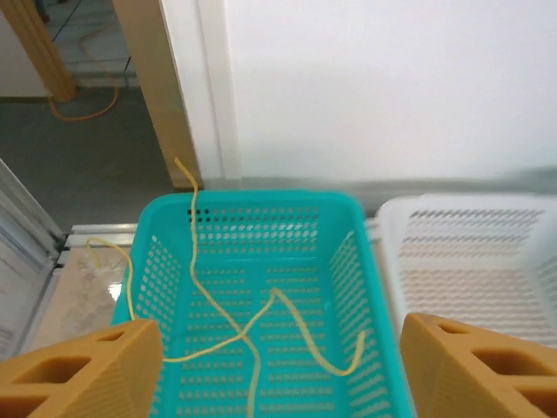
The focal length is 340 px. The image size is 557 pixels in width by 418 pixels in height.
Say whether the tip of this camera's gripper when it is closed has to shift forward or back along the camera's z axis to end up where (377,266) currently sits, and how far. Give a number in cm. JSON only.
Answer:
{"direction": "forward", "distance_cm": 28.0}

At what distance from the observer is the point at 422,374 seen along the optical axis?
80mm

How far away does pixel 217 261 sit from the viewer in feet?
1.547

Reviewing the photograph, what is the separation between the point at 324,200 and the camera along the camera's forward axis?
1.377 ft

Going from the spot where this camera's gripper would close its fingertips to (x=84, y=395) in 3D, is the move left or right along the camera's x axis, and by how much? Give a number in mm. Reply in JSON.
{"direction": "left", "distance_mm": 35}

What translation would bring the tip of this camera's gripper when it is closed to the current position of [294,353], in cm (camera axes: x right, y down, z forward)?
(2.2, 13.8, 30.3)

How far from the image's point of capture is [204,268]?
1.531 ft

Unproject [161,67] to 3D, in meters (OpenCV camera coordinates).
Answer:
(-0.132, -0.162, 0.392)

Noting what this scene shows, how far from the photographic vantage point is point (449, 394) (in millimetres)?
68

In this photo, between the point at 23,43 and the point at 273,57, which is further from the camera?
the point at 23,43

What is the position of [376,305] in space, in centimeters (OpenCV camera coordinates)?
(9.9, 9.6, 33.1)

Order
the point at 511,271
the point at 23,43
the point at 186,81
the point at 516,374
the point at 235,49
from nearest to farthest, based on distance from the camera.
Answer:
the point at 516,374
the point at 235,49
the point at 186,81
the point at 511,271
the point at 23,43

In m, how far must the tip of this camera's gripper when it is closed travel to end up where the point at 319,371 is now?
0.332

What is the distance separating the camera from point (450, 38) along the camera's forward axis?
368mm

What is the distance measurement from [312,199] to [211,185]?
20.4cm

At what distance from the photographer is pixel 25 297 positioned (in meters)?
0.488

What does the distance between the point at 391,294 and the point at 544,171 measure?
0.380 metres

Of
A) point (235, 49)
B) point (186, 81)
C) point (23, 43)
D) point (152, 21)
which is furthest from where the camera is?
point (23, 43)

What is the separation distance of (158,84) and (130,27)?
67 millimetres

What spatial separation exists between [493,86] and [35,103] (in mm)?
2446

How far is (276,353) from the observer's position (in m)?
0.397

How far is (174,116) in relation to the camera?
1.449 ft

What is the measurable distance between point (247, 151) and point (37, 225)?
32.1 cm

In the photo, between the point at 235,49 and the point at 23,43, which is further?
the point at 23,43

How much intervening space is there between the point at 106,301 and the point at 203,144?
0.251 m

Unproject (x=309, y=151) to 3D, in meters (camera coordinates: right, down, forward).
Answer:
(0.051, -0.081, 0.504)

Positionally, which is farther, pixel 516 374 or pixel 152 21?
pixel 152 21
